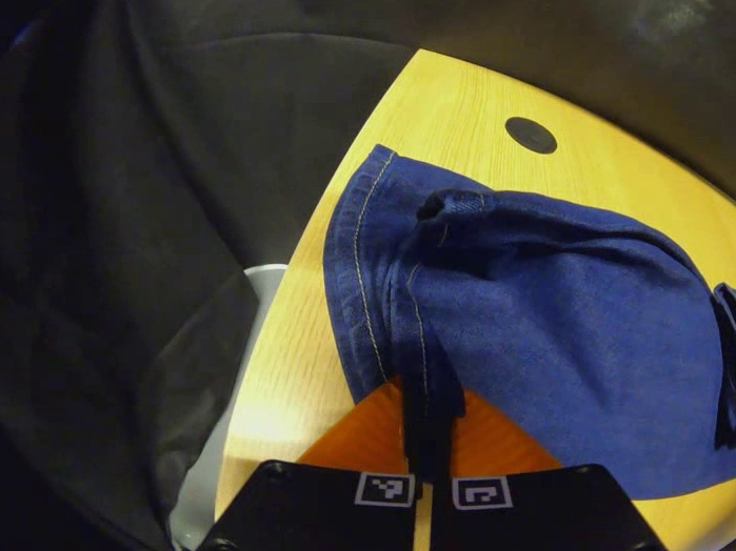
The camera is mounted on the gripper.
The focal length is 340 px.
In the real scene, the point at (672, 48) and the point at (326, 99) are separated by 41.5 cm, point to point.
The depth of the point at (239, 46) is 27.8 cm.
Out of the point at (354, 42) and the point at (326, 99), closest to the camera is the point at (354, 42).
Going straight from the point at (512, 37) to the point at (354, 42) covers 17.4 cm.
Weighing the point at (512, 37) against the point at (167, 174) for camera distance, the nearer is the point at (512, 37).
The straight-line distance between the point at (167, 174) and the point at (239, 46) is 21.1 cm.
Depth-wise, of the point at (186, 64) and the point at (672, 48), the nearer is the point at (672, 48).
